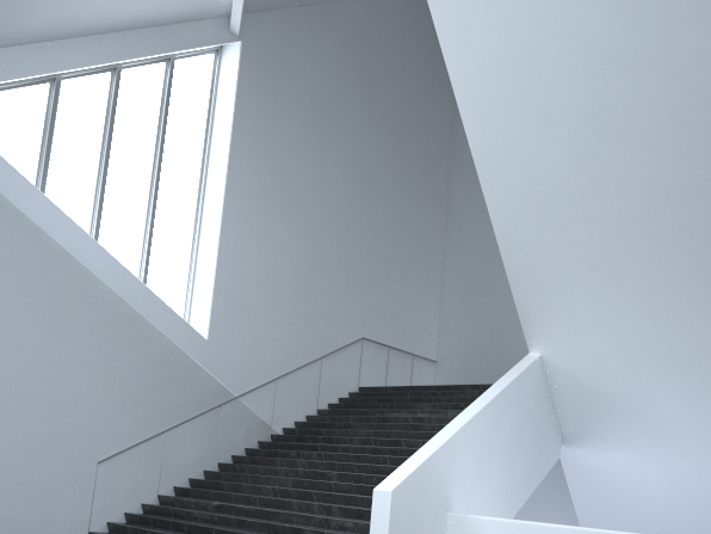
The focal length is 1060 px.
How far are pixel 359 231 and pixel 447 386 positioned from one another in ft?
14.2

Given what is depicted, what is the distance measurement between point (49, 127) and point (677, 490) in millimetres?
11592

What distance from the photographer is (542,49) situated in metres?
12.6

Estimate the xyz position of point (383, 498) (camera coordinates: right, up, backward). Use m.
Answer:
(0.31, -2.57, -11.75)

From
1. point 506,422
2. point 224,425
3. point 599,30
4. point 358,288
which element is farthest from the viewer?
point 358,288

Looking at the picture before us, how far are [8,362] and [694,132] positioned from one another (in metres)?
9.96

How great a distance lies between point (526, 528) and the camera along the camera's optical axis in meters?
12.4

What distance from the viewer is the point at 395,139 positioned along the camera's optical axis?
2523cm

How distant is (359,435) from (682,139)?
30.3 feet

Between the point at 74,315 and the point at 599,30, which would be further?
the point at 74,315

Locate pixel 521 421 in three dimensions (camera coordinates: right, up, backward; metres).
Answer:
(2.52, -2.34, -16.31)

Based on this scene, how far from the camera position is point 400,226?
25242 millimetres

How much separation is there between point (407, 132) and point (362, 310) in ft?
15.7

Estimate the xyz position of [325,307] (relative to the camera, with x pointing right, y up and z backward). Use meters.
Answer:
(-0.65, -0.86, -22.49)

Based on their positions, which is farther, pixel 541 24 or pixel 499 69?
pixel 499 69

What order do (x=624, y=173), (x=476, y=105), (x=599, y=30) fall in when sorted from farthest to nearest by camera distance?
1. (x=476, y=105)
2. (x=624, y=173)
3. (x=599, y=30)

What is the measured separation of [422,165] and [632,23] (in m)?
14.9

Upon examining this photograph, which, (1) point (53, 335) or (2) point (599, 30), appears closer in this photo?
(2) point (599, 30)

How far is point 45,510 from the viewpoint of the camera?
52.2 feet

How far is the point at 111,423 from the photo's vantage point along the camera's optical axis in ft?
56.3

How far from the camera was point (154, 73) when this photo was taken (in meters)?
19.3

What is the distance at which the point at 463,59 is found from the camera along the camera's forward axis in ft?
45.0

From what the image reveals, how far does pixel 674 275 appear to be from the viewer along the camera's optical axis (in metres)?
13.7
